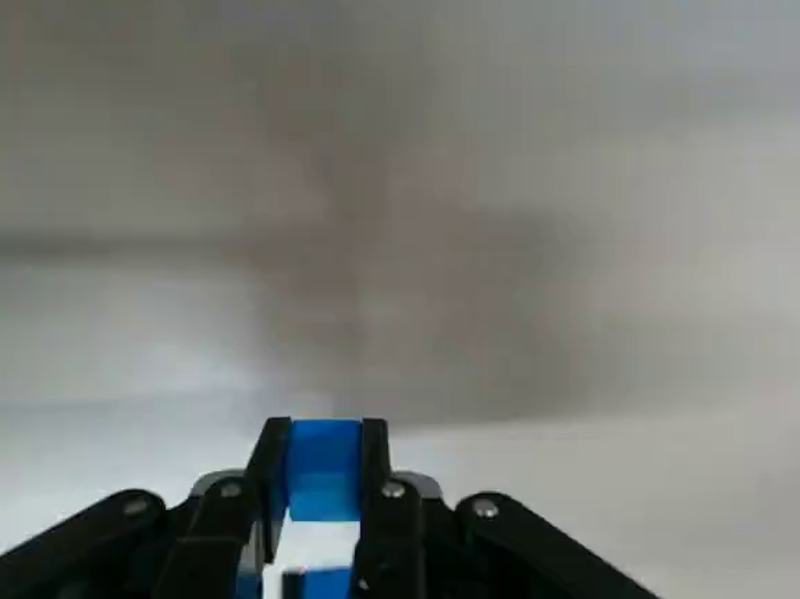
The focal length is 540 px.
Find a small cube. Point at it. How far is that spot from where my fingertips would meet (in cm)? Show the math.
Where the fingertips would meet: pixel (328, 448), depth ≈ 15.6 cm
Small cube: pixel (323, 466), depth ≈ 13.3 cm
Forward = object depth - fingertip depth = 13.3 - 15.6 = -2.3 cm
Right of the fingertips ≈ 0.0 cm
Down from the fingertips ≈ -0.3 cm
Straight-line distance = √(forward² + right² + down²) = √((-2.3)² + 0.0² + (-0.3)²) = 2.3 cm
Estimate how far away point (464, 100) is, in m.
0.15
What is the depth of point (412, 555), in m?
0.08
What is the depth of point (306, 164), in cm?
15.9
